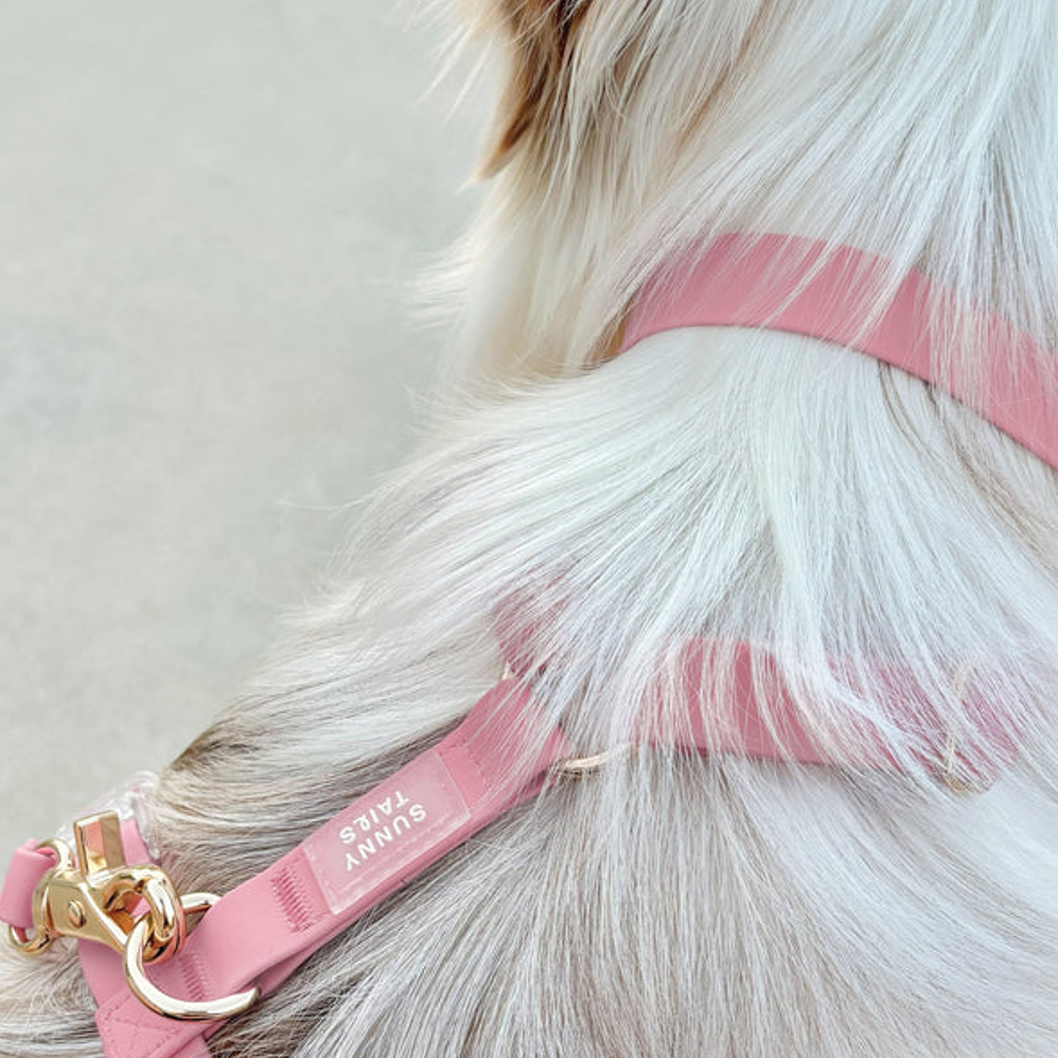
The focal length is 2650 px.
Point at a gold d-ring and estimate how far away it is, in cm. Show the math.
Location: (173, 1001)
Endpoints: (144, 920), (211, 1021)
Apparent size = √((211 − 144)² + (1021 − 920)²) = 121 px
Actual size ≈ 2.8 cm
Depth = focal length × actual size / apparent size = 2650 × 2.8 / 121 = 61.3 cm
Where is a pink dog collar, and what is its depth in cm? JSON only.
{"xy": [911, 343], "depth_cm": 62.5}
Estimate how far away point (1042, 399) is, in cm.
63.1
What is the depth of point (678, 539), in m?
0.62
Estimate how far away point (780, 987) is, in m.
0.62
